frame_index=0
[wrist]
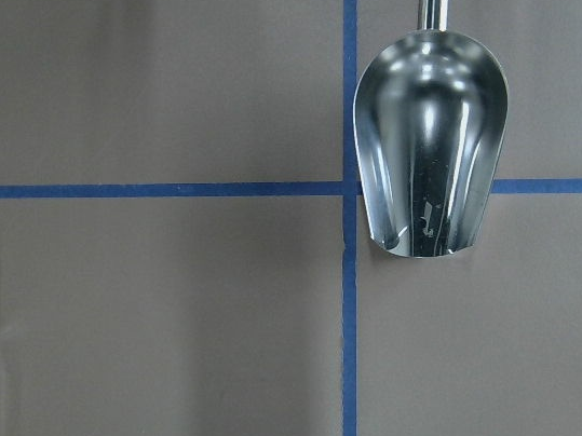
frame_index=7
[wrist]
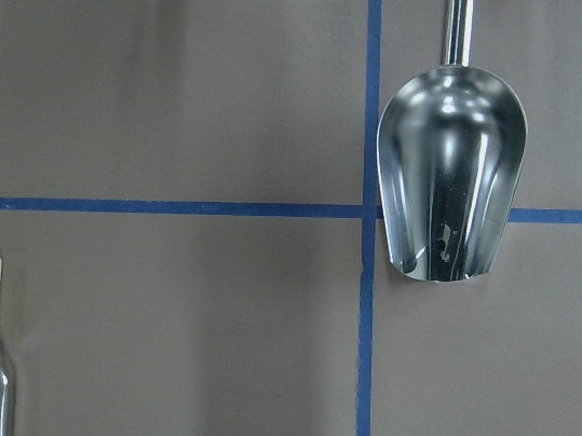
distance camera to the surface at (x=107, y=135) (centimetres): 40.3
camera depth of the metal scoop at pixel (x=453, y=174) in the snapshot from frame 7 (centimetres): 33.2
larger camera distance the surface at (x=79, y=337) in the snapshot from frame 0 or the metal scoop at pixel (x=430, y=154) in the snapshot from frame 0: surface at (x=79, y=337) in the snapshot from frame 0
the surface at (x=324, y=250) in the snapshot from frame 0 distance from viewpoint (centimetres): 36.0
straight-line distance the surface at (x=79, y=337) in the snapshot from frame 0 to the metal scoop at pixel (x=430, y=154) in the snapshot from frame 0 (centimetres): 28.9
